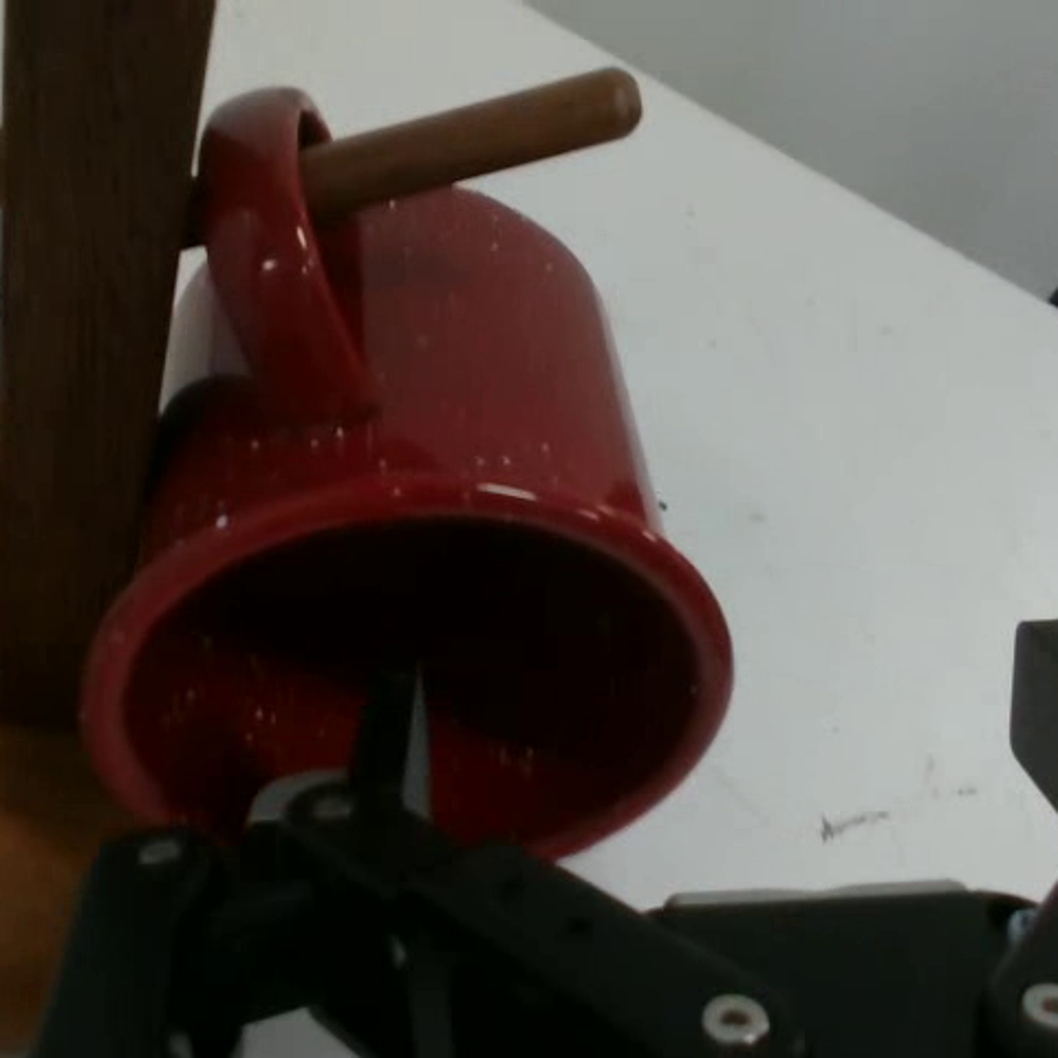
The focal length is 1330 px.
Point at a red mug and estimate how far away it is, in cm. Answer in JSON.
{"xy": [402, 479], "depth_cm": 17.6}
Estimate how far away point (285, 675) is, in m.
0.252
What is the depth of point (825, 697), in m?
0.349
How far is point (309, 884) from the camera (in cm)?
13.1
